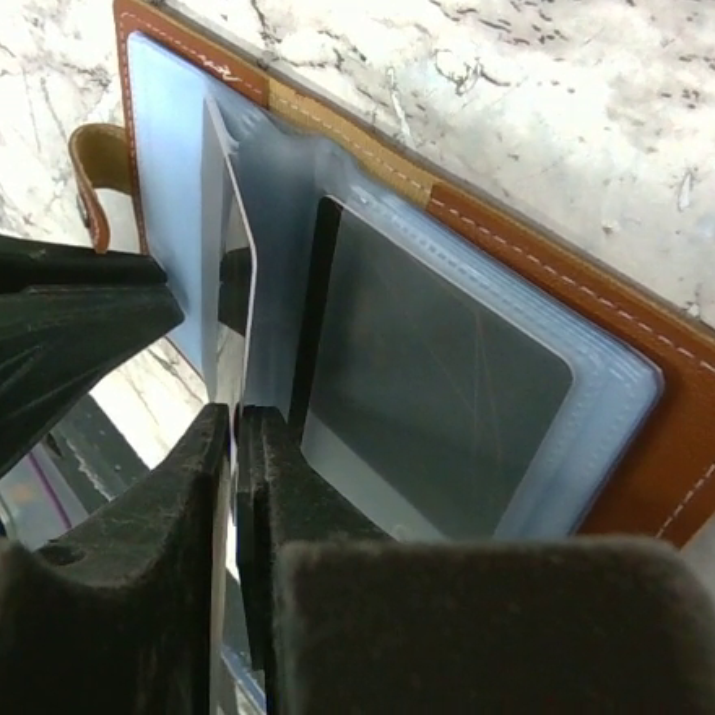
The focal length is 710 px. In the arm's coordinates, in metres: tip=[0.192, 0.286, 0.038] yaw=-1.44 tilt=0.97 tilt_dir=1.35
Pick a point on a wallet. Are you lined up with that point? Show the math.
Wallet: at (507, 397)
Spot straight below the gripper: (296, 389)
Offset right in the image ~ 0.049 m
Offset up in the image ~ 0.029 m
Image right, in the arm's axes = (cos(yaw), sin(yaw)) = (cos(-1.44), sin(-1.44)) = (0.130, -0.991)
Image up, in the arm's axes = (-sin(yaw), cos(yaw)) = (0.991, 0.130)
Move = offset right * image right + offset up * image up = 0.049 * (0.130, -0.991) + 0.029 * (0.991, 0.130) = (0.035, -0.045) m
Goal = tip + move = (0.192, 0.286) + (0.035, -0.045) = (0.227, 0.241) m
Length of the move = sqrt(0.035**2 + (-0.045)**2) = 0.057 m
Lined up (within 0.02 m)? 0.057 >= 0.02, so no
